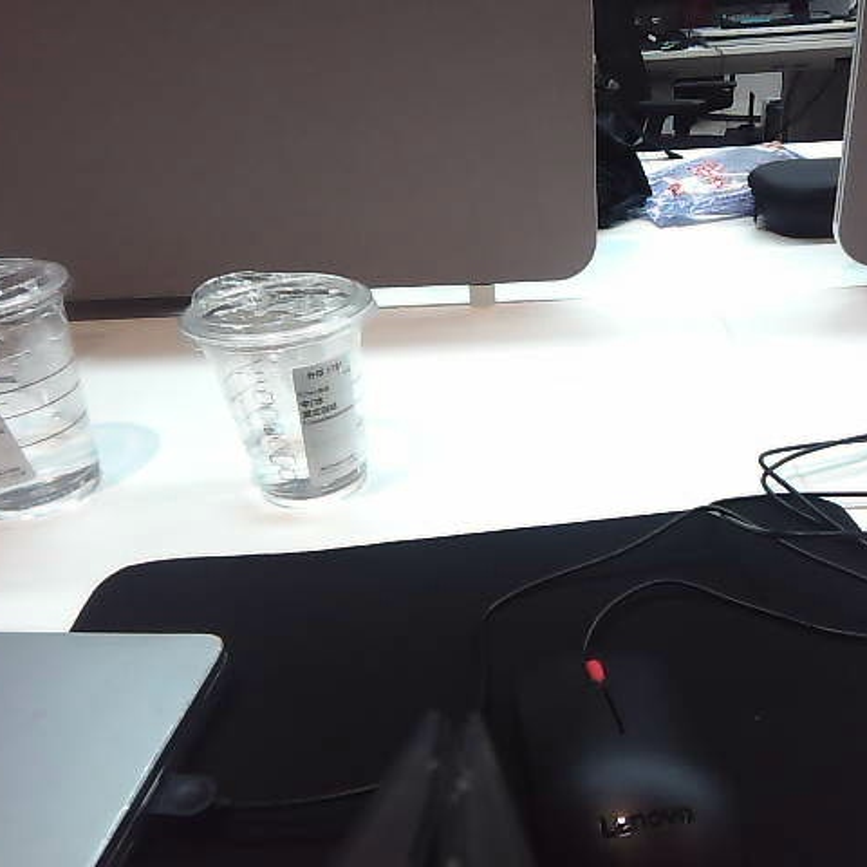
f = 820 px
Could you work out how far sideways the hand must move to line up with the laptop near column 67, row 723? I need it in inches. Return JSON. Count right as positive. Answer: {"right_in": -6.0}
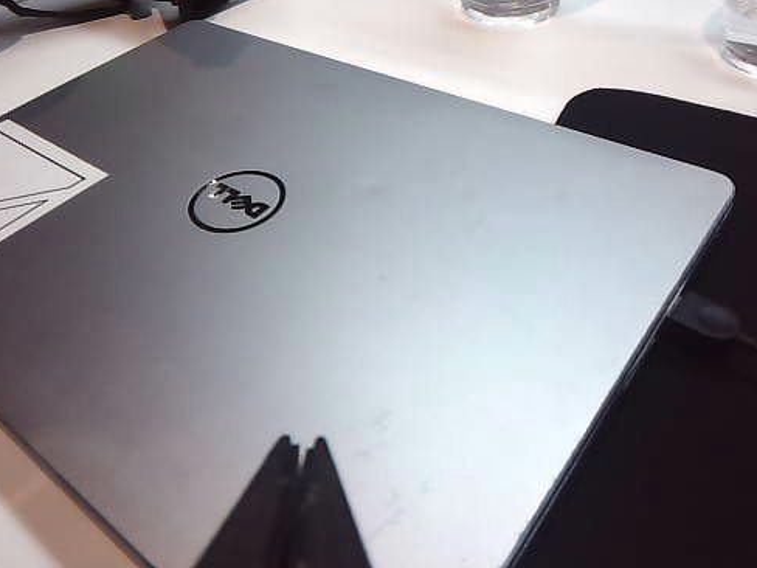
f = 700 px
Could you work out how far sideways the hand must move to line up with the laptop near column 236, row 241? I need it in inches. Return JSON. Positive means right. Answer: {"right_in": -1.8}
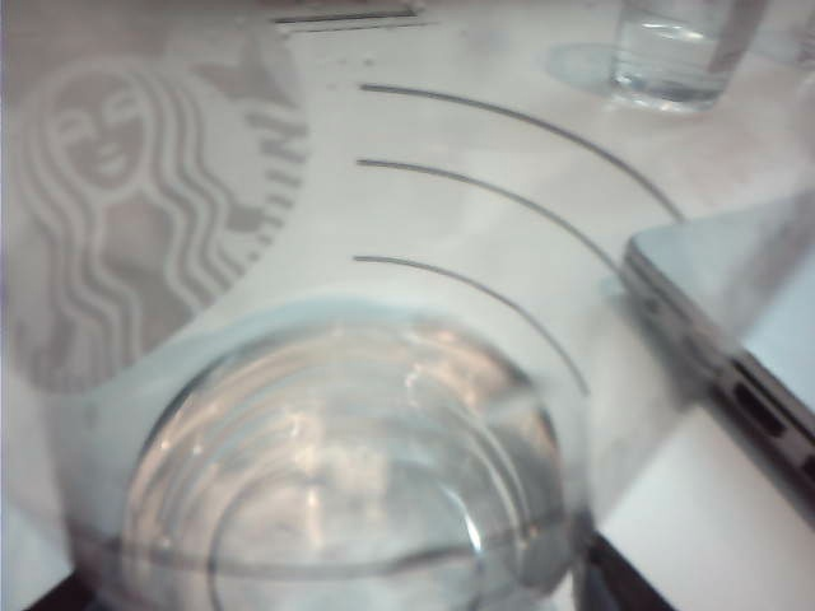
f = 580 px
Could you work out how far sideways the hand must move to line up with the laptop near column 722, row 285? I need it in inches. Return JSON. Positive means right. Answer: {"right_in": 3.6}
